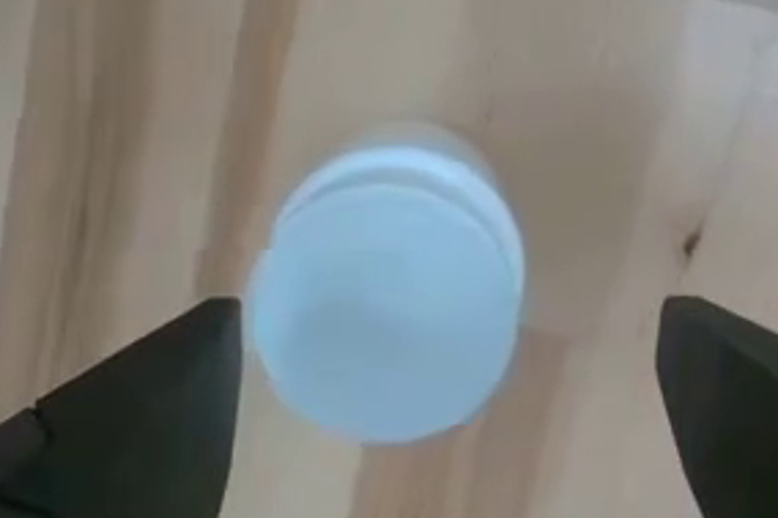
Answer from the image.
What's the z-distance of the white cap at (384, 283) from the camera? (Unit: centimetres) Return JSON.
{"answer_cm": 11.5}
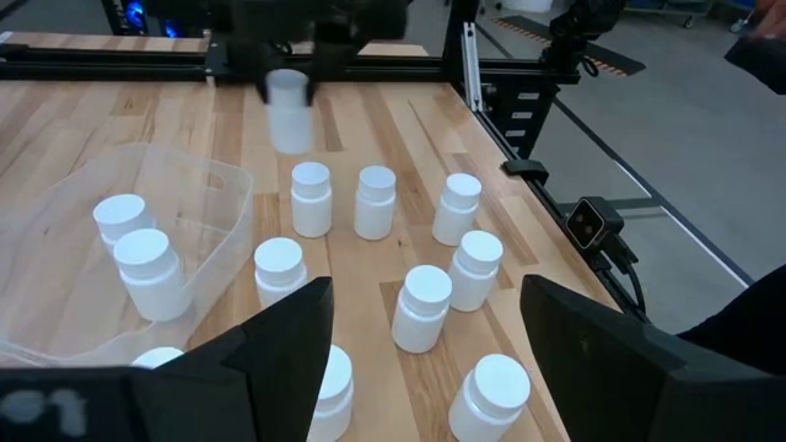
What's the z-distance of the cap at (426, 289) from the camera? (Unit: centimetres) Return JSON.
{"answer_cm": 29.4}
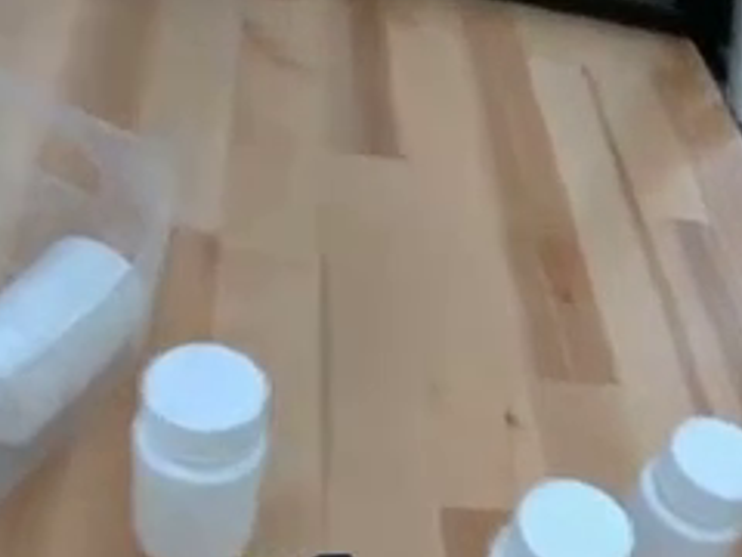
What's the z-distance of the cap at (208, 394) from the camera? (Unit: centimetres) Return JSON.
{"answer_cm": 29.1}
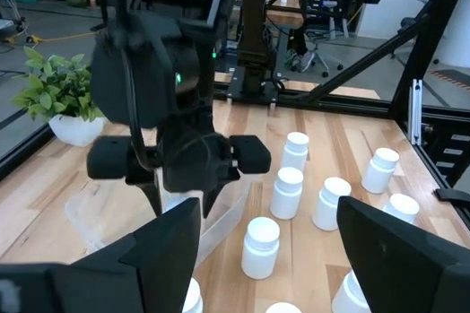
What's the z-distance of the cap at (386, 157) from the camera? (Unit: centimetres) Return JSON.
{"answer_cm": 45.9}
